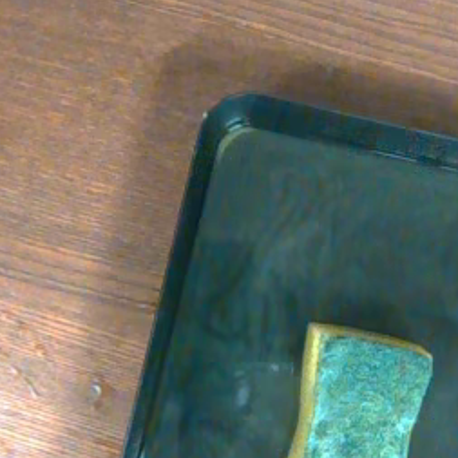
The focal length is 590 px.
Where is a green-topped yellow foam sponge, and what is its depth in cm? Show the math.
Pixel: (366, 368)
Opposite edges: (300, 407), (412, 428)
Size in the image = sqrt((412 - 300)**2 + (428 - 407)**2) = 114 px
Physical size ~ 5.1 cm
Distance from the camera = focal length * physical size / size in the image = 590 * 5.1 / 114 = 26.4 cm
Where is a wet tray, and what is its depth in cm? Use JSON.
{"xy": [393, 230], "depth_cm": 30.5}
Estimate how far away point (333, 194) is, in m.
0.309
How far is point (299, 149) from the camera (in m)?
0.313
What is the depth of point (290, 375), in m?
0.296
